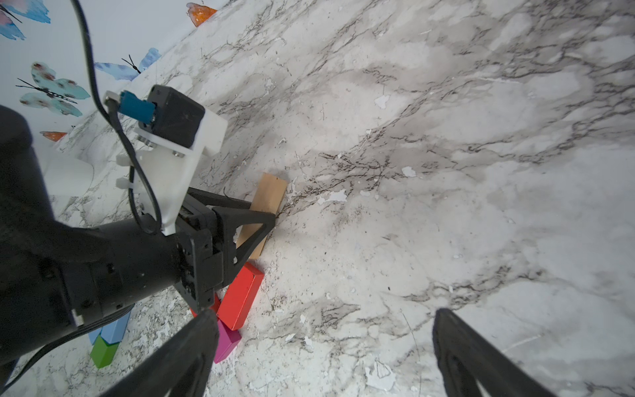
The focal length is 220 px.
1. How far is the red bar at (x=240, y=295) from me, looking through this camera?
It's roughly 0.240 metres from the lens.
2. distance from camera to the pink cube at (x=227, y=340)?
I'd say 0.236 metres.
3. Can you tell how far the spot at (x=421, y=78) is from the camera?
The depth is 0.229 metres.
4. How far from the camera would you say the spot at (x=210, y=310) is?
The depth is 0.096 metres.
5. For the log: distance between the pink cube at (x=227, y=340) and the red bar at (x=240, y=295)?
Around 0.045 metres.
